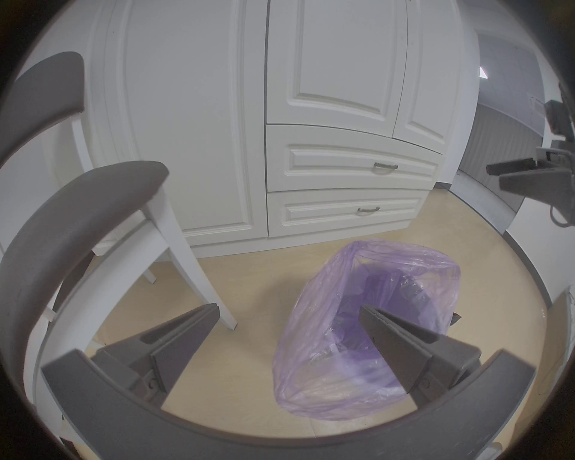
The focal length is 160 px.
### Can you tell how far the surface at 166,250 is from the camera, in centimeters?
Around 15.9cm.

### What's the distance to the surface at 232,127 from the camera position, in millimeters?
Around 306mm.

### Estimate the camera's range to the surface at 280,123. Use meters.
Around 0.325m.

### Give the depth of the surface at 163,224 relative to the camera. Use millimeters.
Around 142mm.

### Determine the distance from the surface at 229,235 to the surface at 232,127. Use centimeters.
Around 33.7cm.

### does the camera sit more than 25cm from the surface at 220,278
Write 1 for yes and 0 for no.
1

